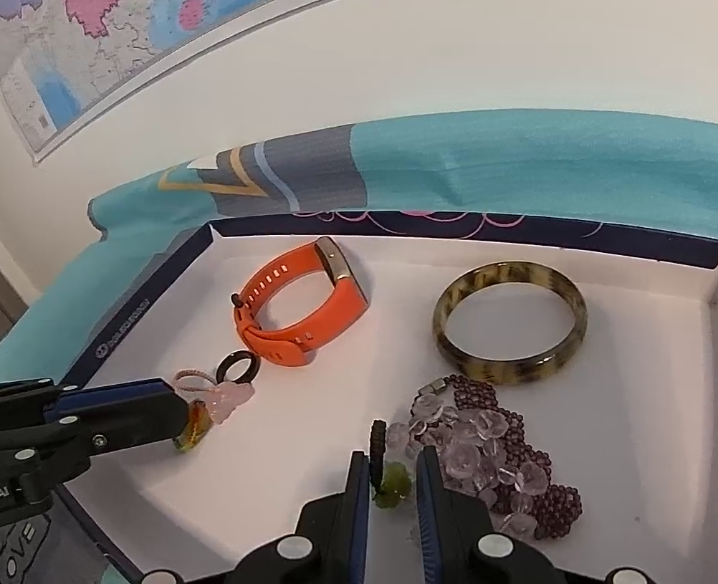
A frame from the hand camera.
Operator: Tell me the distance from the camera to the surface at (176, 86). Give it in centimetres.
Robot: 35.1 centimeters.
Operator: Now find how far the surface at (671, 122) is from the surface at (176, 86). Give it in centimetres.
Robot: 38.6 centimeters.
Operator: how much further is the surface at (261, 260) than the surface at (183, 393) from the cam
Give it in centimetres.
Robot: 9.4 centimeters.
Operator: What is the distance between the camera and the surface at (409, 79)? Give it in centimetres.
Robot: 26.1 centimeters.
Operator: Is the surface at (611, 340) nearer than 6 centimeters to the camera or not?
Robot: No.
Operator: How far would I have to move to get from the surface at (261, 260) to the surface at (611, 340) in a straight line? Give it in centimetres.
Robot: 20.3 centimeters.
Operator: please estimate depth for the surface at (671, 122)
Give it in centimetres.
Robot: 18.4 centimeters.
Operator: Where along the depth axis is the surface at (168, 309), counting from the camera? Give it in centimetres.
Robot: 25.9 centimeters.
